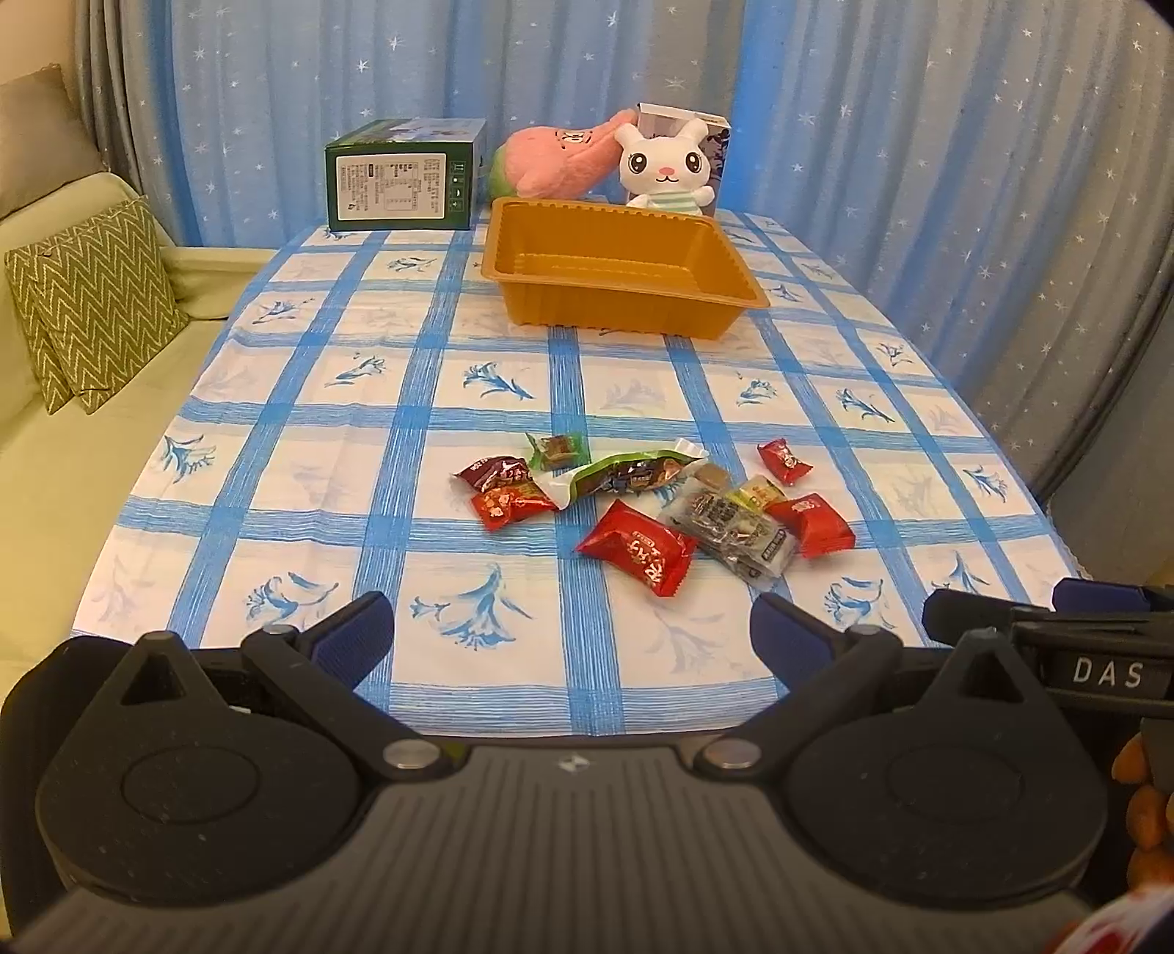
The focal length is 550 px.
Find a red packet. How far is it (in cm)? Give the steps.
Position in the image: (637, 547)
Endpoints: (596, 524), (686, 575)
Size in the image = √((686 - 596)² + (575 - 524)²) = 103 px
Actual size ≈ 6.1 cm
Depth = focal length × actual size / size in the image = 550 × 6.1 / 103 = 32.6 cm
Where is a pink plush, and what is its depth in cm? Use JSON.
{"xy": [558, 158], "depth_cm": 70.0}
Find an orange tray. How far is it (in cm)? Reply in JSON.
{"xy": [624, 312], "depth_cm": 50.7}
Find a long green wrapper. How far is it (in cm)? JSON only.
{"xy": [624, 474], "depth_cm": 35.6}
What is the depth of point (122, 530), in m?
0.287
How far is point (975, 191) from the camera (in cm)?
78.6
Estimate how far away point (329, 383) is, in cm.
42.9
